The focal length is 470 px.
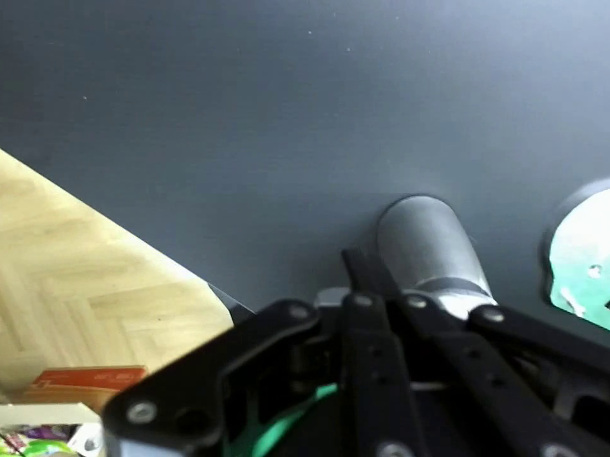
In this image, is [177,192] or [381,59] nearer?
[381,59]

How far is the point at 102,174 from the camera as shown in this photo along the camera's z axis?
0.587m

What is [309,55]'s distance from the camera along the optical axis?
51.4 cm

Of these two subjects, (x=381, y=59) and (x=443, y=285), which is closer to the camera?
(x=443, y=285)

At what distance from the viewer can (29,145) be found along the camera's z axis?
0.582 meters

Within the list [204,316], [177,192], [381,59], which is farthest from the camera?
[204,316]

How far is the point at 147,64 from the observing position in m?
0.533

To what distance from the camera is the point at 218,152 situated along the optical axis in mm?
561

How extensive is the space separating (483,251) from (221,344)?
0.526 meters

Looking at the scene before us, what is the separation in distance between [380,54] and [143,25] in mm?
267

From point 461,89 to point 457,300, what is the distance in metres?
0.272

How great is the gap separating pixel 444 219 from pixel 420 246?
78 millimetres

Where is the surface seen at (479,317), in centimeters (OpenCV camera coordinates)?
(4.5, 2.3, 12.3)

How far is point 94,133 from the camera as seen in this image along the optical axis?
568 millimetres

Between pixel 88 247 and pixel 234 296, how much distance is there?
3.416ft

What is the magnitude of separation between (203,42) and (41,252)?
4.218 ft

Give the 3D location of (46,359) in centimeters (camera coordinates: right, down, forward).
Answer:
(-95.6, 48.5, 167.0)

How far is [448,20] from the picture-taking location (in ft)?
1.608

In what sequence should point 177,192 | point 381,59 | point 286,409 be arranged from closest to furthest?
1. point 286,409
2. point 381,59
3. point 177,192

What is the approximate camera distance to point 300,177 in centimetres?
56.4

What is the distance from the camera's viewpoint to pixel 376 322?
11.7cm

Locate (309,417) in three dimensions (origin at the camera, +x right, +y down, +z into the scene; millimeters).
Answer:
(1, 36, 89)

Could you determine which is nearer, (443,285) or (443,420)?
(443,420)
